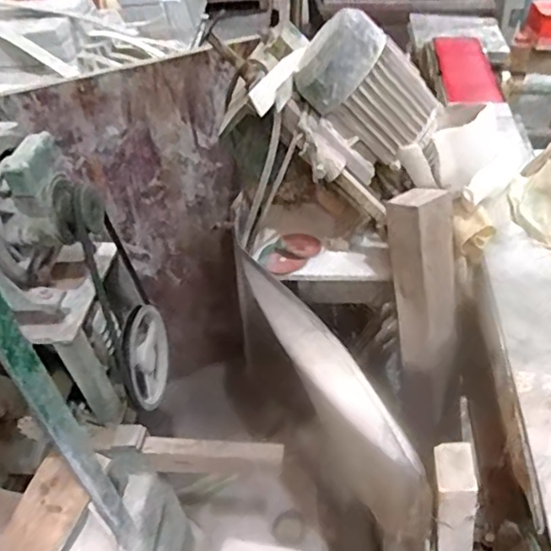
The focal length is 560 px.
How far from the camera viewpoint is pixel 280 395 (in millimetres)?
1767

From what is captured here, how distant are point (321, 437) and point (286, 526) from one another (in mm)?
247

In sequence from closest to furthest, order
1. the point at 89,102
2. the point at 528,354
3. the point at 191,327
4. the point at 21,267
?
the point at 528,354 → the point at 21,267 → the point at 89,102 → the point at 191,327

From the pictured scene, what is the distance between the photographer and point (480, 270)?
961 mm

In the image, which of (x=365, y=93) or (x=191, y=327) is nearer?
(x=365, y=93)

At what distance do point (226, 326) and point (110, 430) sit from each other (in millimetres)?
677

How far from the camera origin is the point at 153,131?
1276 mm

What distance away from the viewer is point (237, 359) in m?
1.748

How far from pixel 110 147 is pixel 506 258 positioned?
2.702 feet

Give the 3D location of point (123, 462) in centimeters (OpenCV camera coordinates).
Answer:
(-28.9, 36.3, 105.8)

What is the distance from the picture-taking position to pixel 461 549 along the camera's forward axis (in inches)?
28.40

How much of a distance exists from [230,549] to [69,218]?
615mm

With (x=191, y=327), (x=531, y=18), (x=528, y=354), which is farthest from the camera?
(x=531, y=18)

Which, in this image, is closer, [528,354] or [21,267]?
[528,354]

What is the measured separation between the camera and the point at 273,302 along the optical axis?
1062 mm

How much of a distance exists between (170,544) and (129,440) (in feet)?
1.091

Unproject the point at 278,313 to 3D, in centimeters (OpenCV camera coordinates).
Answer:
(1.0, 7.7, 105.4)

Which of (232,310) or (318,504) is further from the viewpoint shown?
(232,310)

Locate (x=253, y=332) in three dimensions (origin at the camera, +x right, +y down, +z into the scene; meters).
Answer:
(-0.062, 0.185, 1.725)

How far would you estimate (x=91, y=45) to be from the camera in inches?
66.85

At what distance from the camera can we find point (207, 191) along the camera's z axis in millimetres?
1441

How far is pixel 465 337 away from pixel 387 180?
334mm

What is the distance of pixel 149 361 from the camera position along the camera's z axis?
1.140 metres
